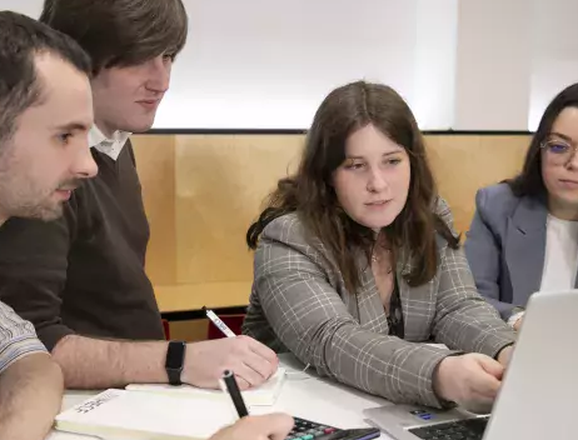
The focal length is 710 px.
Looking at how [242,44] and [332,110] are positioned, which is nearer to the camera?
[332,110]

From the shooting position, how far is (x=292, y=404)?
1.13m

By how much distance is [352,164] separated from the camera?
1500 millimetres

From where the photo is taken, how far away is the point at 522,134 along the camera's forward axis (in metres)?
3.50

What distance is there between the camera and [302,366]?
53.0 inches

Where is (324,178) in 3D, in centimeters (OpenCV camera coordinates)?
(8, -9, 154)

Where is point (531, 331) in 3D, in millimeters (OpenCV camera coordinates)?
(265, 123, 785)

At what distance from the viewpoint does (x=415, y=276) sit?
1501mm

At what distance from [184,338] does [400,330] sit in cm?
144

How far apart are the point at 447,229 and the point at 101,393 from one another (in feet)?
2.80

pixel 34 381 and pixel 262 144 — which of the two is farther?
pixel 262 144

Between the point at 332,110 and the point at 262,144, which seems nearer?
the point at 332,110

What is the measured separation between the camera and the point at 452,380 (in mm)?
1062

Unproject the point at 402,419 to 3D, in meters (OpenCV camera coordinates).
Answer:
(0.17, 0.29, 1.05)

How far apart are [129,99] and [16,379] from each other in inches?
24.6

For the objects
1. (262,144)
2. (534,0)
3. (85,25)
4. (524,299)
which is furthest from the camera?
(534,0)

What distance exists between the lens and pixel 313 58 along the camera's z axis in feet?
11.5

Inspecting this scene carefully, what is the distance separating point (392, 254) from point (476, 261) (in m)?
0.57

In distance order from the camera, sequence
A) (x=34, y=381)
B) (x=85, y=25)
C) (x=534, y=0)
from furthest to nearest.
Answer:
(x=534, y=0)
(x=85, y=25)
(x=34, y=381)

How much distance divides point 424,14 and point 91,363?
2.96 meters

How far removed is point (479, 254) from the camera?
2029 mm

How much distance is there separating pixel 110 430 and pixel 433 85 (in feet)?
9.81

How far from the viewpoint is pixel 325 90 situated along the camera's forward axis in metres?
3.56
